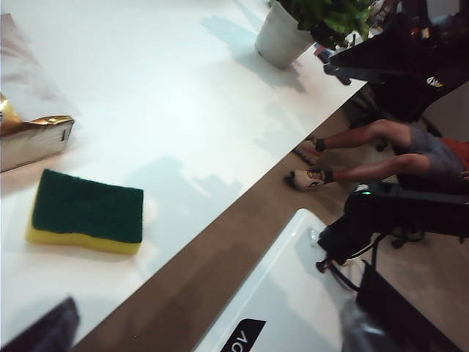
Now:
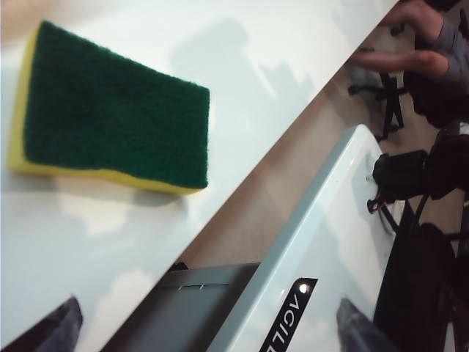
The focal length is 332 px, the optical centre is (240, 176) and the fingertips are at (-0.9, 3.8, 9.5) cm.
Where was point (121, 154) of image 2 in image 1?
[85, 225]
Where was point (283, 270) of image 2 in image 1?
[230, 313]
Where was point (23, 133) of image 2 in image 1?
[31, 215]
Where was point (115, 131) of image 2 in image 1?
[82, 215]
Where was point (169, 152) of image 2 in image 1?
[116, 224]
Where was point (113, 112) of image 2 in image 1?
[81, 206]
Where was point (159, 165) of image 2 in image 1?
[109, 231]
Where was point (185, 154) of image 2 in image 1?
[127, 224]
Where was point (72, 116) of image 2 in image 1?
[57, 208]
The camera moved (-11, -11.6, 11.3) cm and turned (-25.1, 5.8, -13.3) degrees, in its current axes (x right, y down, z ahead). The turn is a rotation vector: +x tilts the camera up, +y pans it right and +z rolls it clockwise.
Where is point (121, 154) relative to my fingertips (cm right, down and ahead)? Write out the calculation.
In image 1: (85, 225)
Lens distortion: small
With the camera's turn undone = (85, 225) rotated by (25.1, -5.8, 13.3) degrees = (41, 29)
Shift in y = 29 − 154 = -125 px
Pixels from centre = 29 − 176 = -147 px
Depth = (focal length × move down − pixels from centre × move ahead) / shift = (332 × (-11.6) − (-147) × 11.3) / (-125) = (-3851.2 − (-1661.1)) / (-125) = -2190.1 / (-125) = 17.5 cm
Right of the camera = (x − centre x) × depth / focal length = (121 − 240) × 17.5 / 332 = -6.3 cm
Down from the camera = (y − centre y) × depth / focal length = (154 − 176) × 17.5 / 332 = -1.2 cm
From the fingertips = (right, down, depth) − fingertips = (-6.3, -1.2, 17.5) − (-0.9, 3.8, 9.5) = (-5.4, -5.0, 8.0) cm
Would closing now pinch that exact spot? no
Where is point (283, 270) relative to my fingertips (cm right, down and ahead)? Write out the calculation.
In image 1: (230, 313)
Lens distortion: small
With the camera's turn undone = (230, 313) rotated by (25.1, -5.8, 13.3) degrees = (185, 153)
Shift in y = 153 − 270 = -117 px
Pixels from centre = 153 − 176 = -23 px
Depth = (focal length × move down − pixels from centre × move ahead) / shift = (332 × (-11.6) − (-23) × 11.3) / (-117) = (-3851.2 − (-259.9)) / (-117) = -3591.3 / (-117) = 30.7 cm
Right of the camera = (x − centre x) × depth / focal length = (283 − 240) × 30.7 / 332 = 4.0 cm
Down from the camera = (y − centre y) × depth / focal length = (270 − 176) × 30.7 / 332 = 8.7 cm
From the fingertips = (right, down, depth) − fingertips = (4.0, 8.7, 30.7) − (-0.9, 3.8, 9.5) = (4.9, 4.9, 21.2) cm
Would closing now pinch that exact spot? no
